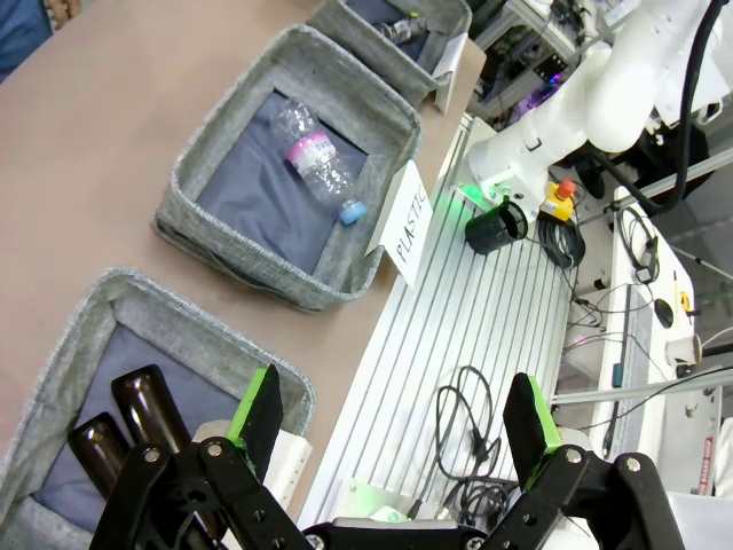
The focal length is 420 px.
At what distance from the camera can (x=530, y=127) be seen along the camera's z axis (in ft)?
2.387

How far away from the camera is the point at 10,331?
1.026 feet

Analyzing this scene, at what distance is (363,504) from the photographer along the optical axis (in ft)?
1.909

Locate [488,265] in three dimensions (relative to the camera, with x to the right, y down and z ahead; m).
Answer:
(0.253, -0.033, 0.837)

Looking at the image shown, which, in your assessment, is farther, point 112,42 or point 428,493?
point 428,493

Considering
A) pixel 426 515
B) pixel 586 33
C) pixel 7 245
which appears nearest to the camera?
pixel 7 245

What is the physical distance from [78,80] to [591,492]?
2.000 feet

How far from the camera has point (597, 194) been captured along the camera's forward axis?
2604mm

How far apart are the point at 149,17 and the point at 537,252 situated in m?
0.917

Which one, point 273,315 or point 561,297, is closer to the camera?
point 273,315

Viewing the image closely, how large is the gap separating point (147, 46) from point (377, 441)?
0.682m

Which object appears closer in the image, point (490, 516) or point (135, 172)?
point (135, 172)

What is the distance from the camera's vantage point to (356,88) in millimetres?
503

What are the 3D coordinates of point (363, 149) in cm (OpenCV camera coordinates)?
(-0.4, -18.4, 56.3)

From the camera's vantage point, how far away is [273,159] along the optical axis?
49.4 cm

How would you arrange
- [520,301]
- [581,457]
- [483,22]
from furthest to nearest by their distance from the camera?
[483,22]
[520,301]
[581,457]

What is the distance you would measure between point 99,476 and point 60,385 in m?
0.092

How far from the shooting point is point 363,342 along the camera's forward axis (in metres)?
0.506

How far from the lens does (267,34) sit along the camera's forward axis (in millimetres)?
543

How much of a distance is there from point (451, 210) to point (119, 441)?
0.707 m

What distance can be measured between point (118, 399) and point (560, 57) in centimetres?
242.1

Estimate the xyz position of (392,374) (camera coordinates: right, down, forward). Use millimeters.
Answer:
(42, 152, 668)

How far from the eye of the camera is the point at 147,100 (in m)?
0.436
